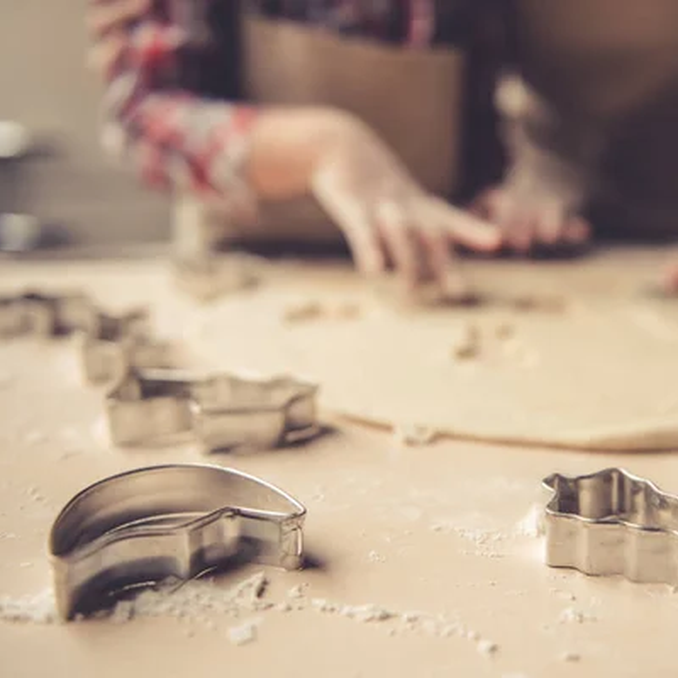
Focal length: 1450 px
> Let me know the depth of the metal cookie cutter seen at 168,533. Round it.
Roughly 41 centimeters.
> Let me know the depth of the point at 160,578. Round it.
Roughly 42 centimeters.
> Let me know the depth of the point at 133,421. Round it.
Roughly 50 centimeters.
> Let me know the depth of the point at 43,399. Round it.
Roughly 56 centimeters.
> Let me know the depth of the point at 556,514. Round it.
Roughly 43 centimeters.
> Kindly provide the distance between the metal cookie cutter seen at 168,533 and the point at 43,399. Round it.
Roughly 17 centimeters.
